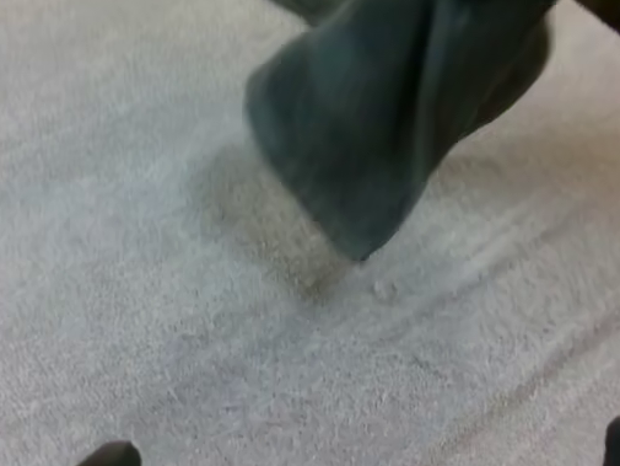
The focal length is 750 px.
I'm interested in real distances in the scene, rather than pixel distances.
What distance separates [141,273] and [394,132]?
16.7 cm

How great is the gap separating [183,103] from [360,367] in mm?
195

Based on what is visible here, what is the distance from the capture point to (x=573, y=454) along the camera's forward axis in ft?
1.41

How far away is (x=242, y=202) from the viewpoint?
45.1cm

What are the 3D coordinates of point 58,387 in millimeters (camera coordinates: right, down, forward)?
(-126, 78, 382)

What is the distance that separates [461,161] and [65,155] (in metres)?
0.25

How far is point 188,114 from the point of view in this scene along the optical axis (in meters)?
0.47

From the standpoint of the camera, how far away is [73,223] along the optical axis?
16.57 inches

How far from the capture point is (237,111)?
478mm

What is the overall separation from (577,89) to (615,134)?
44 millimetres

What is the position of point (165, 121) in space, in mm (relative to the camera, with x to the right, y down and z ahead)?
(-88, -68, 462)

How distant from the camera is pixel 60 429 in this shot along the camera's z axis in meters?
0.37

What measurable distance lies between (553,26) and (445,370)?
300 mm

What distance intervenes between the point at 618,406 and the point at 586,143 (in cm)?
19.1

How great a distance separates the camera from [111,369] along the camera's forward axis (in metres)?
0.39

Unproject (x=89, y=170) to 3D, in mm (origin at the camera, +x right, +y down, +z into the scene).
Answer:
(-126, -36, 437)

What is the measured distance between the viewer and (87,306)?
0.40 metres

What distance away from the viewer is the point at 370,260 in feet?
1.49
